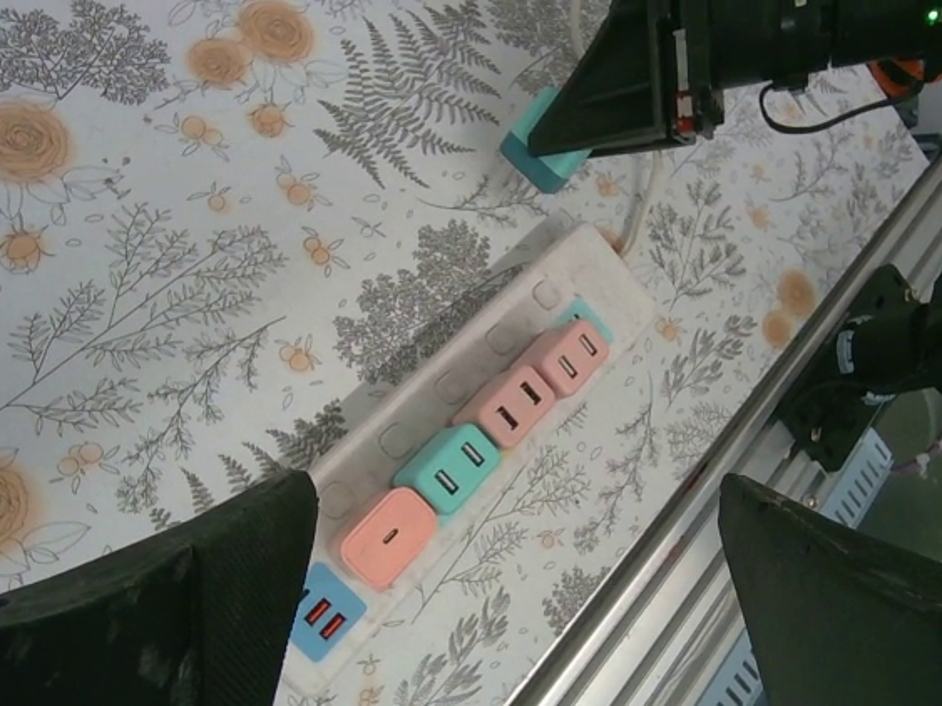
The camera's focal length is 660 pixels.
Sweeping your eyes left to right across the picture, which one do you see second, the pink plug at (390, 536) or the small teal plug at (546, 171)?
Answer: the small teal plug
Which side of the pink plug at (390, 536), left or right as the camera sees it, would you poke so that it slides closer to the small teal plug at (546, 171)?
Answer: left
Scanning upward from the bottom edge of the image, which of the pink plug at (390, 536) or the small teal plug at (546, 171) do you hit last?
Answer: the small teal plug
